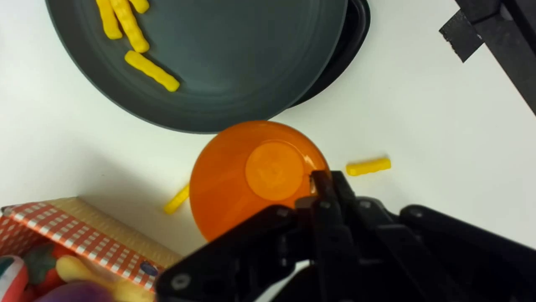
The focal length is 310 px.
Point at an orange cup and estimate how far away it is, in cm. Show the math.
Location: (256, 164)
Opposite edges: (190, 196), (315, 146)
Size in the image = sqrt((315 - 190)^2 + (196 - 146)^2) = 135 px
Actual size: about 7.4 cm
Depth = focal length * actual size / size in the image = 310 * 7.4 / 135 = 17.0 cm
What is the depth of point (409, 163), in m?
0.373
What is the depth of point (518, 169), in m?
0.389
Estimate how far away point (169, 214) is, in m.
0.355
